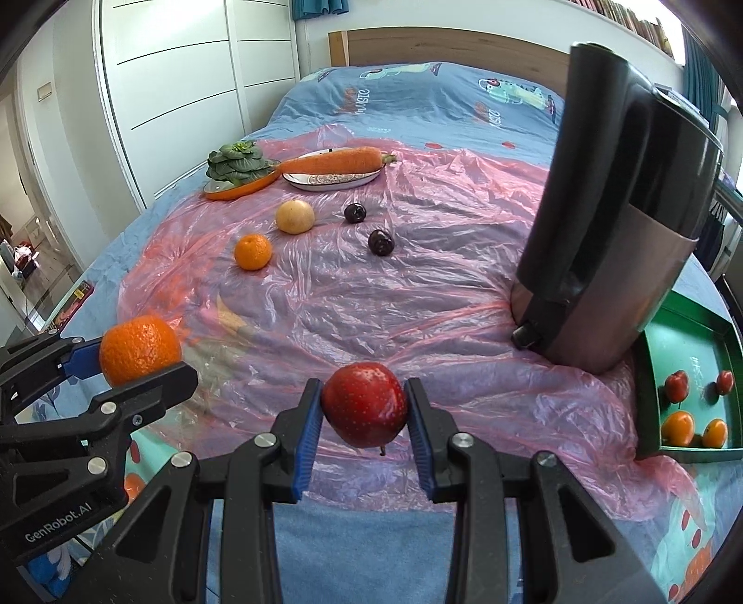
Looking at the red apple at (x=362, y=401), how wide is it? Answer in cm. 3.3 cm or so.
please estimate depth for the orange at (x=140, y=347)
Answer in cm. The orange at (x=140, y=347) sits about 9.5 cm away.
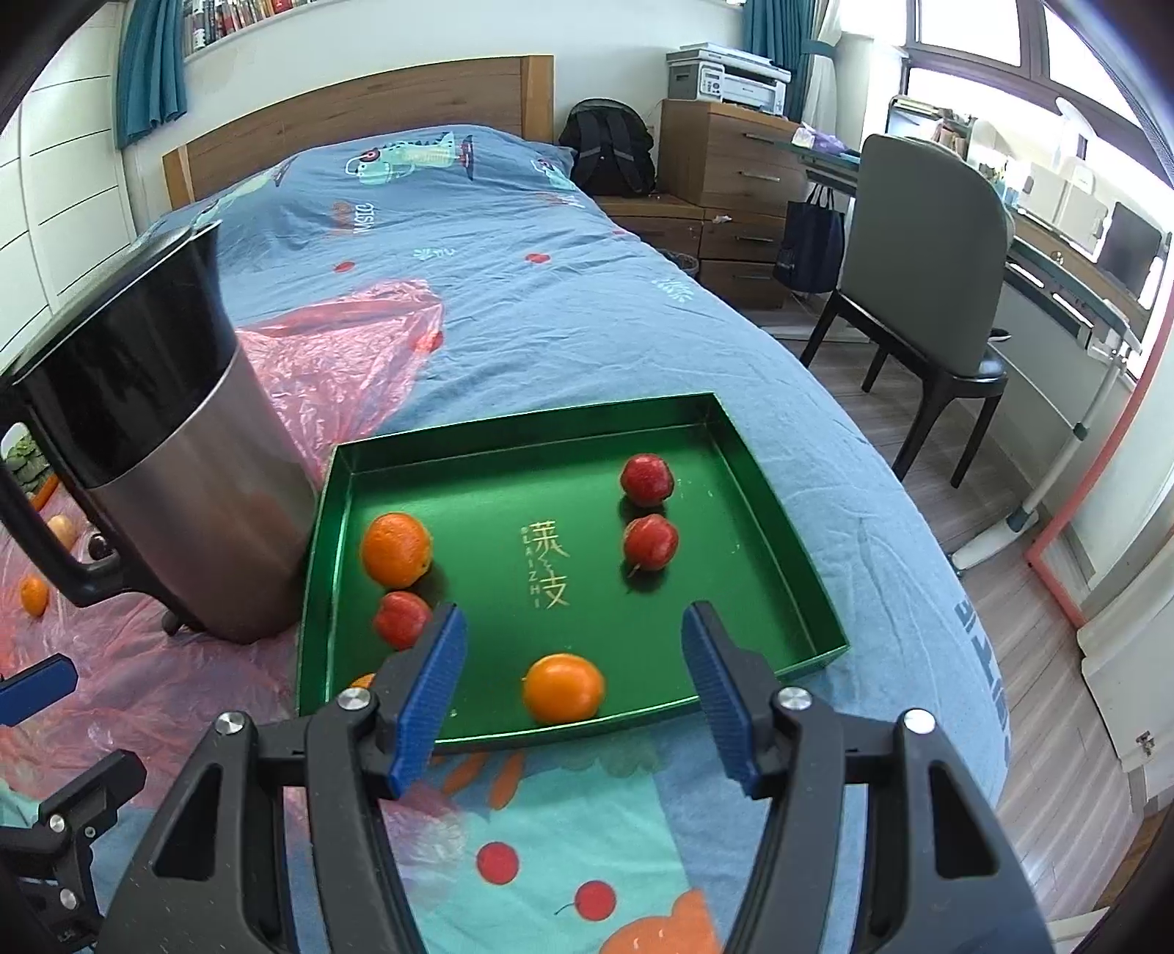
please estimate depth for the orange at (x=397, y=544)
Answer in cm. The orange at (x=397, y=544) sits about 24.3 cm away.
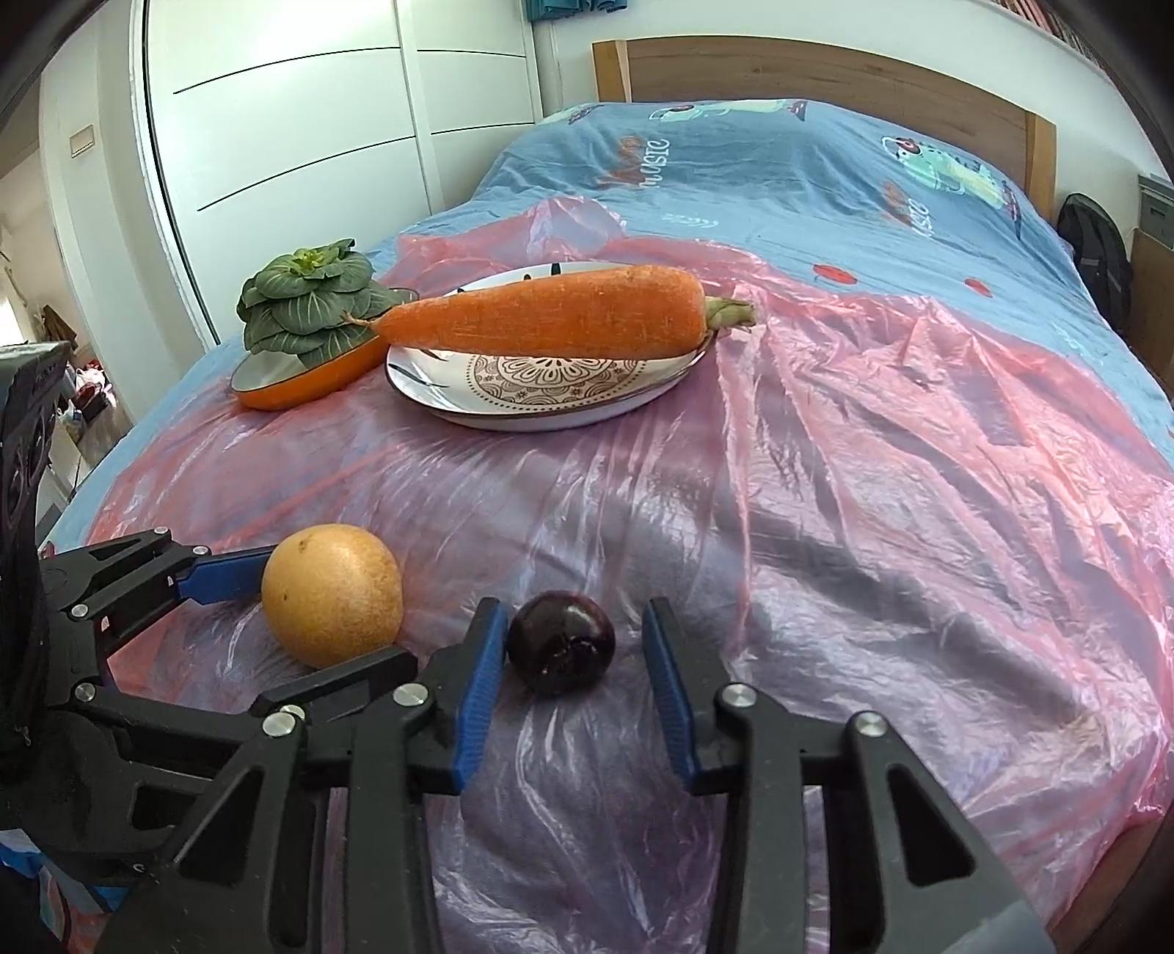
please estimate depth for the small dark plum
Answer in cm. The small dark plum sits about 10.9 cm away.
